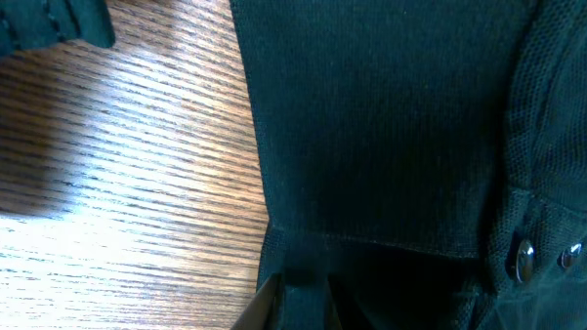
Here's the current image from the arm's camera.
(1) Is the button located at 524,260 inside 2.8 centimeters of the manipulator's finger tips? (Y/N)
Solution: N
